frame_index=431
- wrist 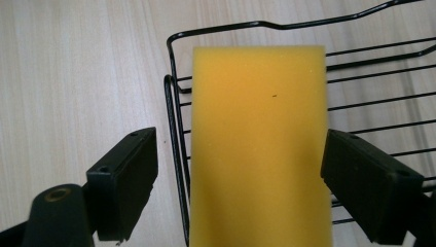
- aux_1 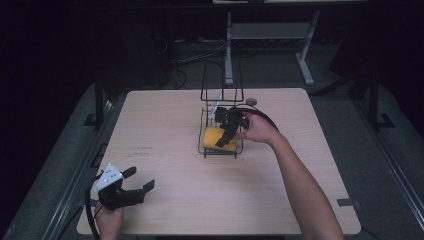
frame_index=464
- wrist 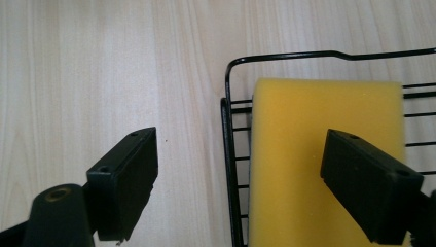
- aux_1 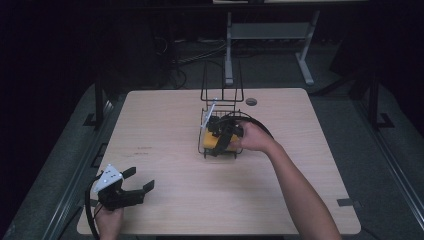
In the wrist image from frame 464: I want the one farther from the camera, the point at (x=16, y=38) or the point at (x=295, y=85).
The point at (x=16, y=38).
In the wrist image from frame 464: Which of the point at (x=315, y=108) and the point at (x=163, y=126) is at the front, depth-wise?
The point at (x=315, y=108).
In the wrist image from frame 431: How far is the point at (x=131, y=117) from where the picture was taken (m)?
0.186 metres.
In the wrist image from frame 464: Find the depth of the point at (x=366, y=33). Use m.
0.179 metres.
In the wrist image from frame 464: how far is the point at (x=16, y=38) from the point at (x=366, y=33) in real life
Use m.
0.295 metres.
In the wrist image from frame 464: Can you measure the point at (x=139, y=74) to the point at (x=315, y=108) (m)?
0.138 metres.
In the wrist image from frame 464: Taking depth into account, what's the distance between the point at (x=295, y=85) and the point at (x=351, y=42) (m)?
0.101 metres.
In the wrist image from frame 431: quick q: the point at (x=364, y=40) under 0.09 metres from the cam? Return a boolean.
False
